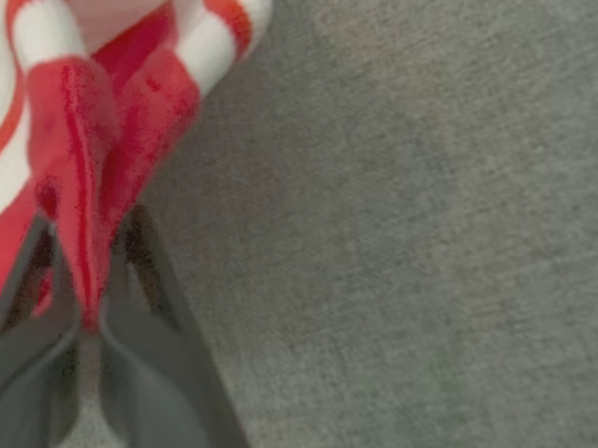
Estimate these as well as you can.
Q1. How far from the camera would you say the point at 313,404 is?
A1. It's roughly 13.5 centimetres from the lens.

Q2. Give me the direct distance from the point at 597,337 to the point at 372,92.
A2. They're about 5.1 centimetres apart.

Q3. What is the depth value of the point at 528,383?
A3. It's 12.2 centimetres away.

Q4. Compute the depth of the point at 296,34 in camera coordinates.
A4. Somewhere near 15.0 centimetres.

